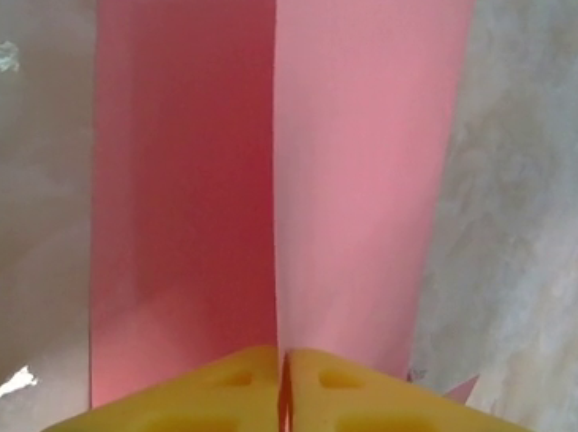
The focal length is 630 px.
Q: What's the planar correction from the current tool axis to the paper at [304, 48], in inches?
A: right 0.1, up 1.4
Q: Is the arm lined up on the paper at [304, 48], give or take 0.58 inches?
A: no
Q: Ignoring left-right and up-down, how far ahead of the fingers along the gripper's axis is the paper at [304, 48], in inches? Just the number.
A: 1.9
